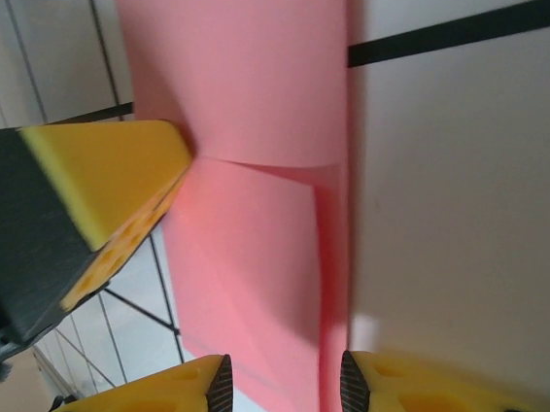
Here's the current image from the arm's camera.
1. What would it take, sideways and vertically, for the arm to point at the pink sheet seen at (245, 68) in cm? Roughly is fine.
Left by 1 cm and up by 7 cm
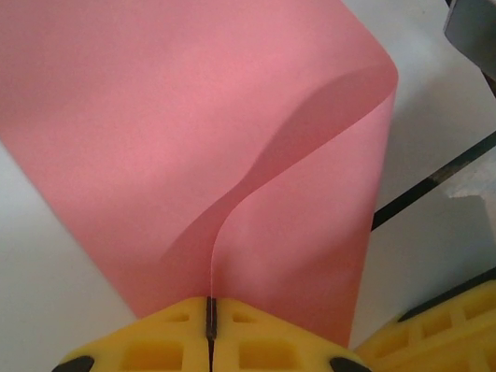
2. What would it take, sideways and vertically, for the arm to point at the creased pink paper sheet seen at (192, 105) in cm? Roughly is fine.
Left by 1 cm and up by 5 cm
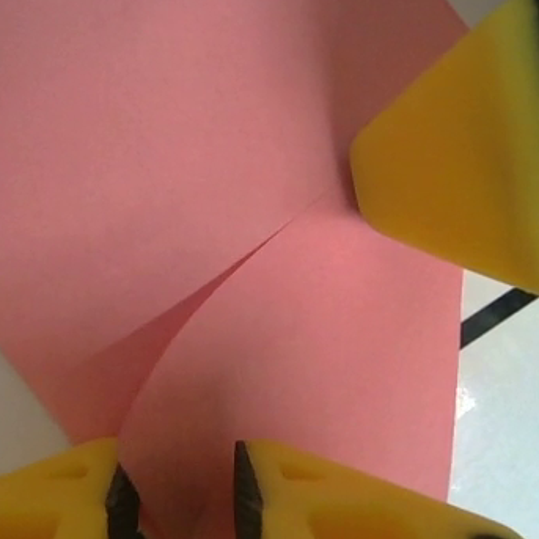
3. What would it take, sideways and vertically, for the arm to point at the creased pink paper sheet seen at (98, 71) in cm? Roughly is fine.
Left by 1 cm and up by 5 cm
